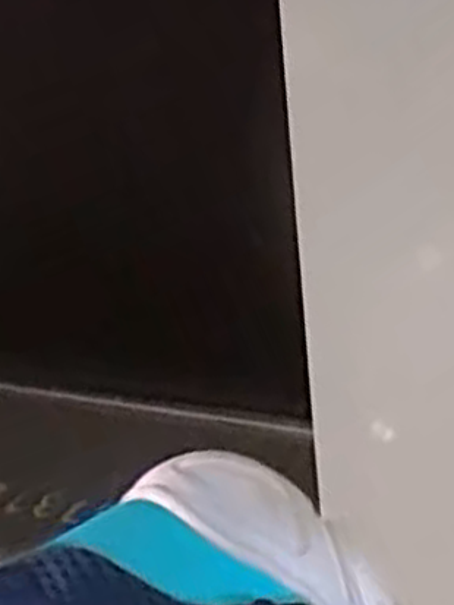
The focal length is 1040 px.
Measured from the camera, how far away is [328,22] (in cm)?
54.6

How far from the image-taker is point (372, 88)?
598 millimetres

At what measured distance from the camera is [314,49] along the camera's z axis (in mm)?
558

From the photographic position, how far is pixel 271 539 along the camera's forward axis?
0.348 m

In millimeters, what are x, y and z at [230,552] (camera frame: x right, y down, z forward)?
(2, 81, 341)

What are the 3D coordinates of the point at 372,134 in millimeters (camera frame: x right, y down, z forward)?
(90, -104, 631)

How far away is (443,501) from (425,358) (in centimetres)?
12.4

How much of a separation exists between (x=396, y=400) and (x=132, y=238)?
2.854 ft

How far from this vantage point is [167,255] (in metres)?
1.631

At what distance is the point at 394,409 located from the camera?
0.776 m

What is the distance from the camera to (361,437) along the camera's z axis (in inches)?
30.70

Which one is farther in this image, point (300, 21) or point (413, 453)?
point (413, 453)

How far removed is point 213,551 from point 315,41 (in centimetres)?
30.9

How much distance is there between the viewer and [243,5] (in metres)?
0.533

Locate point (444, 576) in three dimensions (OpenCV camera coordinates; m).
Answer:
(0.172, 0.216, 0.818)

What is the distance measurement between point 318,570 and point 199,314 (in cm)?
138.2

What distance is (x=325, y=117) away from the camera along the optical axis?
2.008 ft

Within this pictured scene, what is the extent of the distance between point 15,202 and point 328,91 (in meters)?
0.910

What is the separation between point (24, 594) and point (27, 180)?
3.486ft
